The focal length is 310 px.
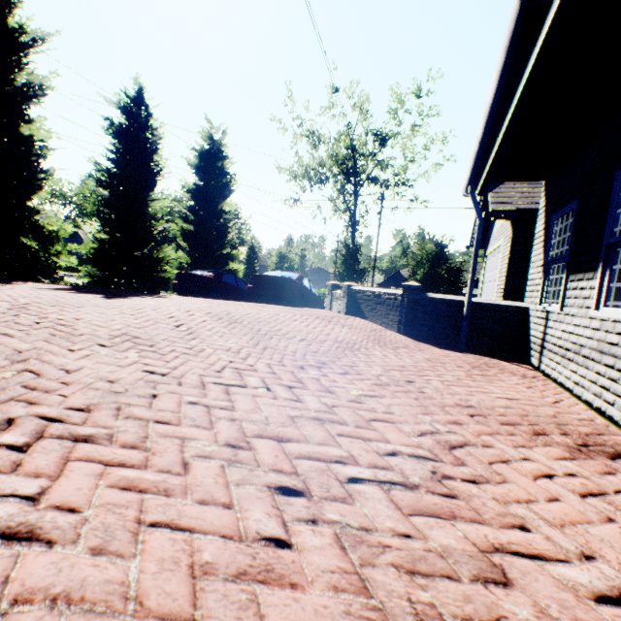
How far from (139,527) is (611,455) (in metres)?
3.23

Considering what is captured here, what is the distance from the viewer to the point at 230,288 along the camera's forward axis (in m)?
14.0

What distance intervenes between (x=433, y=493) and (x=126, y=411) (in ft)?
6.64

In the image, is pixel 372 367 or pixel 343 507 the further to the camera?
pixel 372 367

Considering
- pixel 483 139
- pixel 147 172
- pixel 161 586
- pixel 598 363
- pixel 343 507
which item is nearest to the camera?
pixel 161 586

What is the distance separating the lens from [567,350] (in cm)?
416

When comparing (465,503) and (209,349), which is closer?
(465,503)

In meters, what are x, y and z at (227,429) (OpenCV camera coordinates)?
(-0.56, 0.80, 2.09)

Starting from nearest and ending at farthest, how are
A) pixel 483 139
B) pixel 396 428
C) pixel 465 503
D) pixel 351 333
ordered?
pixel 465 503, pixel 396 428, pixel 483 139, pixel 351 333

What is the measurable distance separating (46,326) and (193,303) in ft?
13.2

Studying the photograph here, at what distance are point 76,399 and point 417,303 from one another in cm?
613

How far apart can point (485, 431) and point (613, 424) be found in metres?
1.76

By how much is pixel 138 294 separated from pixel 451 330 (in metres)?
8.35

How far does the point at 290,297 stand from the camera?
35.0 feet

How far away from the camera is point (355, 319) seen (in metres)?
7.79

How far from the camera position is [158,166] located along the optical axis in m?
15.8

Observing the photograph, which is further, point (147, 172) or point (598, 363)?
point (147, 172)

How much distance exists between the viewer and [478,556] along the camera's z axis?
1306mm

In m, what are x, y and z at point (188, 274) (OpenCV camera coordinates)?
(-5.08, -1.52, 12.95)

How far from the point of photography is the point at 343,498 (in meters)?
1.56

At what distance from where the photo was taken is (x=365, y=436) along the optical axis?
221 centimetres

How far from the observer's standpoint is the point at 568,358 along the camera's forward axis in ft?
13.4

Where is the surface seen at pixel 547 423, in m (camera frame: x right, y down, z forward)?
(2.21, 1.05, 2.89)
